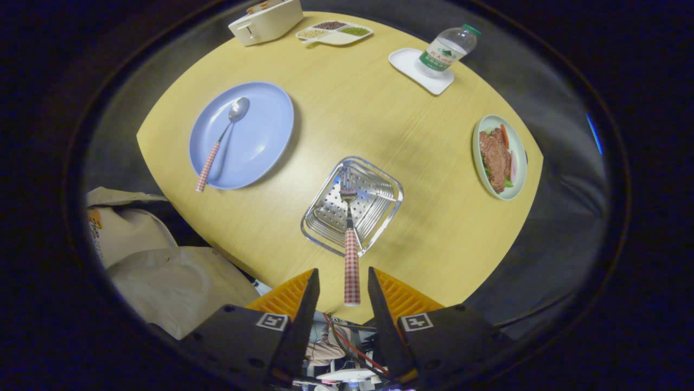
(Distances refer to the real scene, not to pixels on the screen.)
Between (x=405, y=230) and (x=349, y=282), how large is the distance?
0.183m

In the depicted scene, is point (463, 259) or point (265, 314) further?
point (463, 259)

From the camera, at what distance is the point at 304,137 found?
0.857ft

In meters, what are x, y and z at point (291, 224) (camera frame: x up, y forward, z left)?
(-0.040, 0.277, 0.097)

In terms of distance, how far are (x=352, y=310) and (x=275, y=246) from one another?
0.218 metres

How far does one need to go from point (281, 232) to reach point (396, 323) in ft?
0.829

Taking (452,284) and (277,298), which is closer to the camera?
(277,298)

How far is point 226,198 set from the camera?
266 mm

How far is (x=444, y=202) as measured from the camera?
286 millimetres

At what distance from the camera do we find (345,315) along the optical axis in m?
0.309

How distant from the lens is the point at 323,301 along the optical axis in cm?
30.0

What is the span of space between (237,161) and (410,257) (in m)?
0.362

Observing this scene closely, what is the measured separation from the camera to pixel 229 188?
0.232 m

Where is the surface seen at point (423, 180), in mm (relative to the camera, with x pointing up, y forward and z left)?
(44, 280, -123)

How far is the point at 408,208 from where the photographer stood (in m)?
0.284

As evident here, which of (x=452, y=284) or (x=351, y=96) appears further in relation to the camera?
(x=452, y=284)

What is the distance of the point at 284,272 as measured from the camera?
28.9cm

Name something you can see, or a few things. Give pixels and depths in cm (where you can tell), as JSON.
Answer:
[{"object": "wire cutlery holder", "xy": [379, 209]}, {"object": "spoon", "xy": [221, 141], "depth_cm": 24.1}, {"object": "fork", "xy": [351, 233], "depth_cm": 18.5}, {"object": "blue plate", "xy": [265, 135], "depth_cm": 24.9}, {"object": "bench", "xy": [347, 114], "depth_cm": 26.0}]
